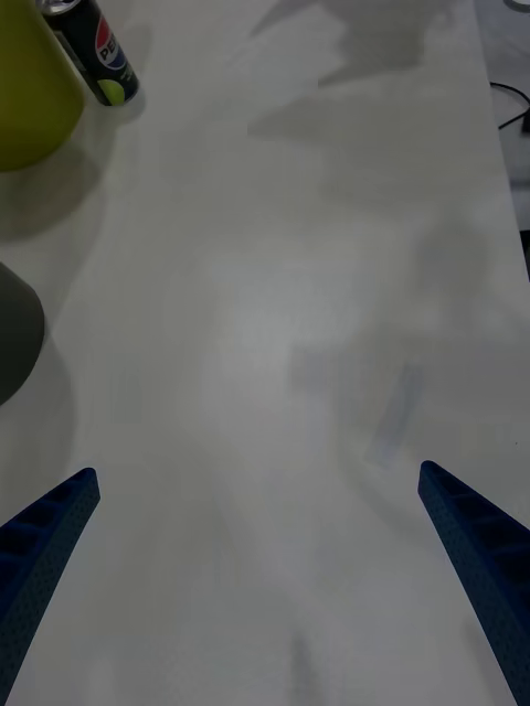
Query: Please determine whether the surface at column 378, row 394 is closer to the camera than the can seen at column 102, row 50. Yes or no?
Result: Yes
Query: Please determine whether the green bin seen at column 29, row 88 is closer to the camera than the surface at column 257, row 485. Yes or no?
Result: No
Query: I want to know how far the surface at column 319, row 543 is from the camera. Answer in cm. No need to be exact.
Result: 31cm
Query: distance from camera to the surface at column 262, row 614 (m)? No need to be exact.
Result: 0.30m
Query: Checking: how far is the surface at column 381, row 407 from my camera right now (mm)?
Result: 333mm
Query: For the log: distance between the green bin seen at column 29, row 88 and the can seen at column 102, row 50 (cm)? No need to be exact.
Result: 8cm
